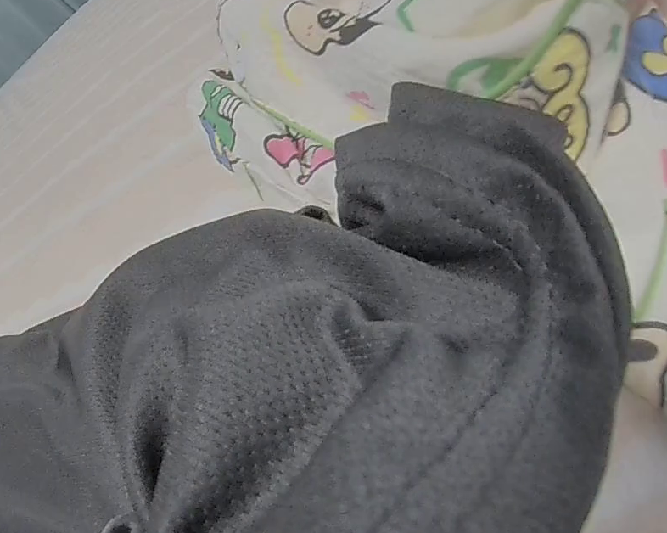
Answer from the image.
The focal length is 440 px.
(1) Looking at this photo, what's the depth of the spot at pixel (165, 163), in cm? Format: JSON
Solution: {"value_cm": 25.6}
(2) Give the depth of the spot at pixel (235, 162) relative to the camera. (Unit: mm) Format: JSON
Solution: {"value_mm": 177}
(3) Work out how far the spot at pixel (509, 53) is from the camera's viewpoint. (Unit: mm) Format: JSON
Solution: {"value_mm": 100}
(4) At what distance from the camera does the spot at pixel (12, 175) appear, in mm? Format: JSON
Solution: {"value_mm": 420}
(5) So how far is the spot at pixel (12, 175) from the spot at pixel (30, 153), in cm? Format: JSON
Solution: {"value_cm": 3.6}
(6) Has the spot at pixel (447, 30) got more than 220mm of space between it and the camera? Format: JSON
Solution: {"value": false}
